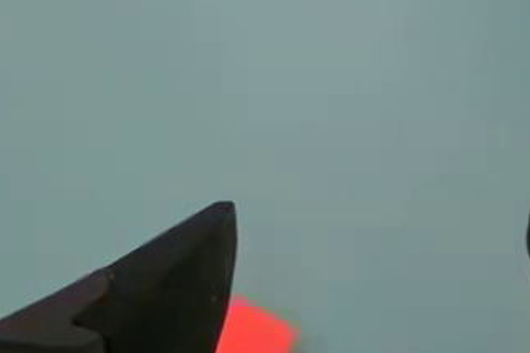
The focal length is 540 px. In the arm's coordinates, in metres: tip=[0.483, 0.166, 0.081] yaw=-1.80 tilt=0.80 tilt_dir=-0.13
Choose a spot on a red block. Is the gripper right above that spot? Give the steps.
Red block: at (255, 342)
Where the gripper would land: (384, 279)
Error right in the image ≈ -0.041 m
Error up in the image ≈ -0.020 m
Image right, in the arm's axes = (cos(yaw), sin(yaw)) = (cos(-1.80), sin(-1.80)) = (-0.227, -0.974)
Image up, in the arm's axes = (-sin(yaw), cos(yaw)) = (0.974, -0.227)
Move = error right * image right + error up * image up = -0.041 * (-0.227, -0.974) + (-0.020) * (0.974, -0.227) = (-0.010, 0.044) m
New position = tip + move = (0.483, 0.166) + (-0.010, 0.044) = (0.473, 0.210) m
Distance to move = sqrt((-0.010)^2 + 0.044^2) = 0.045 m
Lined up (within 0.02 m)? 0.045 >= 0.02, so no
